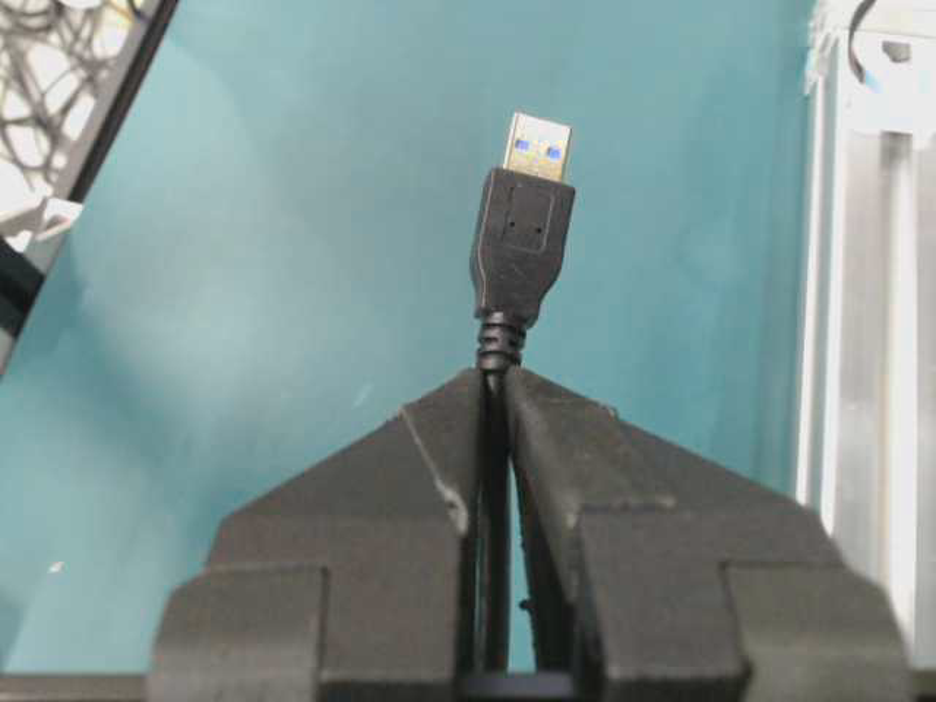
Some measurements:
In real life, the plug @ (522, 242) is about five centimetres long.
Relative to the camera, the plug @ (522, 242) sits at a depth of sixteen centimetres.
